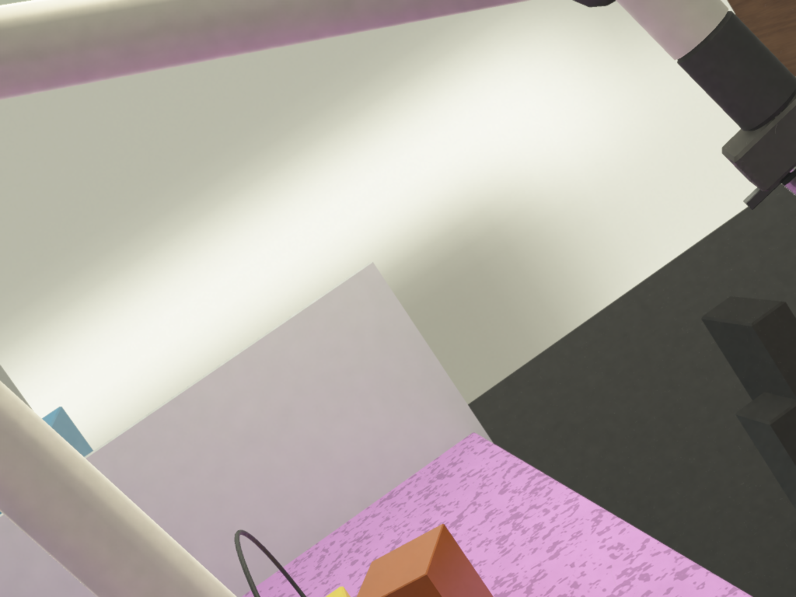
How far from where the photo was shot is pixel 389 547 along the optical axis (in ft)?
4.225

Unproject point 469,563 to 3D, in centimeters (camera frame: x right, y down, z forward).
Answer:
(5.1, 19.1, 98.3)

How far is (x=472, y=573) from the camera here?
978 millimetres

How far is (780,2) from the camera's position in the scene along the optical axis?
2.179 m

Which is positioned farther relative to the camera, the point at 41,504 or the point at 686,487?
the point at 686,487

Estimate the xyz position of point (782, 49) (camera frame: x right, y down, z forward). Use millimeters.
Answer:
(638, -413, 2264)

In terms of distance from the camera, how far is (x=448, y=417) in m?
1.470

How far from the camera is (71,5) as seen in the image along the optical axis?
24.65 inches

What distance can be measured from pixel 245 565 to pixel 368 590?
9.0cm

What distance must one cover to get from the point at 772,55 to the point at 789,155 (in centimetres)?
5.7

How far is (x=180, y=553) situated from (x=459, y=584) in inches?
14.41

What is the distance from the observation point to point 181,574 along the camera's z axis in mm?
613

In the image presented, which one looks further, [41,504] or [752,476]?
[752,476]

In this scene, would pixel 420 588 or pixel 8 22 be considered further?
pixel 420 588

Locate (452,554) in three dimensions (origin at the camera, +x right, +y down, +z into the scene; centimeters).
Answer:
(3.9, 18.1, 96.5)

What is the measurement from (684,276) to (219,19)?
15.352 feet

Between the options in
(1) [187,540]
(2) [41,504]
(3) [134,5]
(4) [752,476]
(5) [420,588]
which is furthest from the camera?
(4) [752,476]

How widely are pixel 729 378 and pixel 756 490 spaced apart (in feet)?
2.627

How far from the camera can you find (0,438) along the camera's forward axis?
0.587 m

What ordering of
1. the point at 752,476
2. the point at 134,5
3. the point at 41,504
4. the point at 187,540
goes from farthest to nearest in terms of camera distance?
the point at 752,476, the point at 187,540, the point at 134,5, the point at 41,504

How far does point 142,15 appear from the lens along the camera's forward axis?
635mm

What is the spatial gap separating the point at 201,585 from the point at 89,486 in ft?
0.225

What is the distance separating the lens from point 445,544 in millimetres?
962
